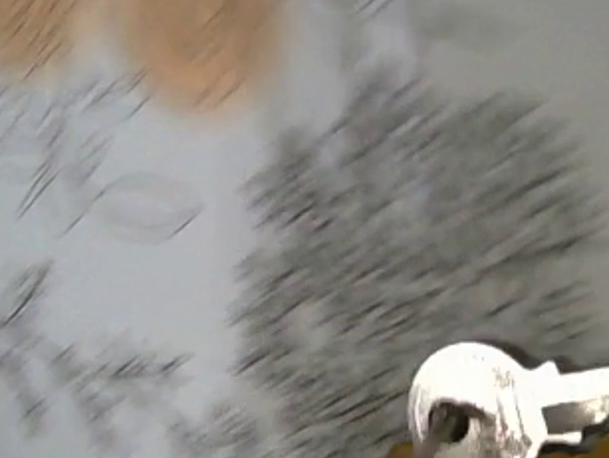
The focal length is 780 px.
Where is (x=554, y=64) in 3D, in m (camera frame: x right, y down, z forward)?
(0.025, -0.017, 0.077)

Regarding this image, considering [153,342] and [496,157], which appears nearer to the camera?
[496,157]

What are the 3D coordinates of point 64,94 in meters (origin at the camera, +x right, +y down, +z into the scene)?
(-0.037, -0.021, 0.125)

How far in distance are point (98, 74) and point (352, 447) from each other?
0.066 metres

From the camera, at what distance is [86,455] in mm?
137

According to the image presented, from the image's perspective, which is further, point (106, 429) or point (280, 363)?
point (106, 429)

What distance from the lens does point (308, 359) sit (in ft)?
0.339

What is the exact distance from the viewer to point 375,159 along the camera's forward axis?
0.092 m

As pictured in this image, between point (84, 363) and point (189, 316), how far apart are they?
0.093ft

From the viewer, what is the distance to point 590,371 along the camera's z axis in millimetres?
79

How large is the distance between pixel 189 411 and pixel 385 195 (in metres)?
0.050

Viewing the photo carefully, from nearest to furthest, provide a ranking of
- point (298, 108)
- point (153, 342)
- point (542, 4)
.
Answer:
point (542, 4) → point (298, 108) → point (153, 342)

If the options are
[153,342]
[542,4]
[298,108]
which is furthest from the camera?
[153,342]

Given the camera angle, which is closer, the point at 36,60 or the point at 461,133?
the point at 461,133

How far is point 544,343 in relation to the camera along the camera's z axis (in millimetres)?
82

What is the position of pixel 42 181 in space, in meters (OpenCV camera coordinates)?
(-0.043, -0.008, 0.132)

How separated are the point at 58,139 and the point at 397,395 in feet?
0.227

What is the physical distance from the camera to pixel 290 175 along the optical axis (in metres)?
0.100

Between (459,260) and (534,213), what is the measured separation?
11mm

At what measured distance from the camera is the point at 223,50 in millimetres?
104

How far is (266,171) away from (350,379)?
0.029 metres

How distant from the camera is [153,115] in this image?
11.4cm

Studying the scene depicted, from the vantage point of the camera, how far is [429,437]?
9.0 cm
